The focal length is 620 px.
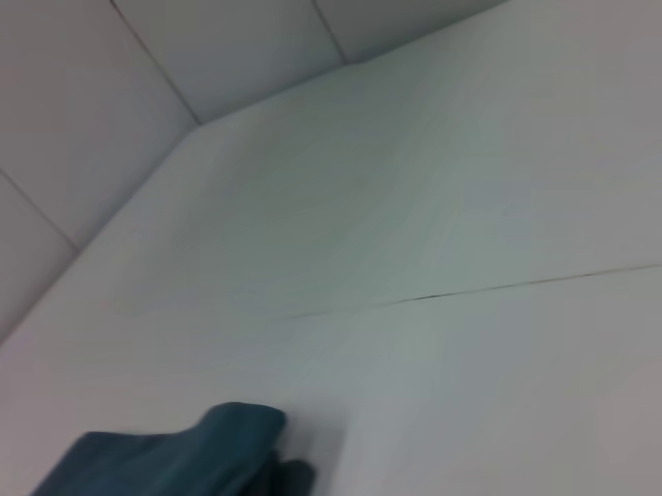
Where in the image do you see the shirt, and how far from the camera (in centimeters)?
(166,455), 49.5 centimeters

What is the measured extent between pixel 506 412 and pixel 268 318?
266mm

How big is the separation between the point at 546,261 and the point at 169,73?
3.110 ft

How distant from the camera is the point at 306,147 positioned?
2.789 feet

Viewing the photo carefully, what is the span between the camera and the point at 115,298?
80.9 cm

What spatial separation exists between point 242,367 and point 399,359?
0.158 m

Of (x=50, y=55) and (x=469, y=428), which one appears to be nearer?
(x=469, y=428)

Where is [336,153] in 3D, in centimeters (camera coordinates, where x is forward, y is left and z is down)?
(77.9, 0.0, -12.1)

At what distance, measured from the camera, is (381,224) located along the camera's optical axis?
0.588 meters

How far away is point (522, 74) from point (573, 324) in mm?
382

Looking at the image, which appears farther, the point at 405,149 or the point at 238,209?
the point at 238,209

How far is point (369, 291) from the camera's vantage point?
0.517m

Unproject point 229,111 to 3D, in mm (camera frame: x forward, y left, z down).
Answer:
(1196, 205, -266)

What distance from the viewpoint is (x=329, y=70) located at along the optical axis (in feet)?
3.458

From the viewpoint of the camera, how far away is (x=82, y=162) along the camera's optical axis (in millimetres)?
1065

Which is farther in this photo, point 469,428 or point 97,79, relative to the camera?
point 97,79

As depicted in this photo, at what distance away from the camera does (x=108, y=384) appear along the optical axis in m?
0.642

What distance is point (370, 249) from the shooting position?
0.564 meters
